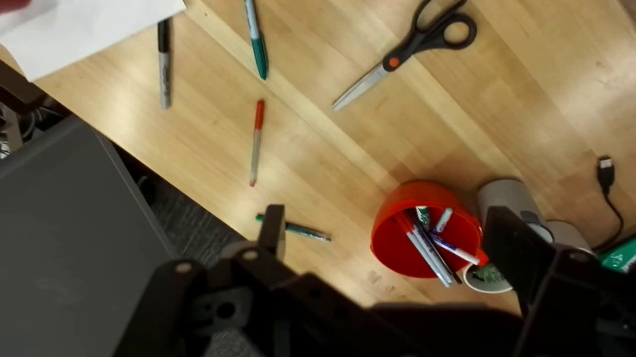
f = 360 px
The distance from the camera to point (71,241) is one hundred thirty-five centimetres.
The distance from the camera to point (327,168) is fifty-four centimetres.
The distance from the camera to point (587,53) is thirty-nine centimetres.
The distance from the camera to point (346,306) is eight centimetres.
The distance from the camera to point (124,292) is one hundred fifty-one centimetres.
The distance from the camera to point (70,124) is one hundred thirty-nine centimetres.
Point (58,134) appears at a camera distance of one hundred thirty-five centimetres.
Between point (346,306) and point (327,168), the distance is forty-six centimetres.
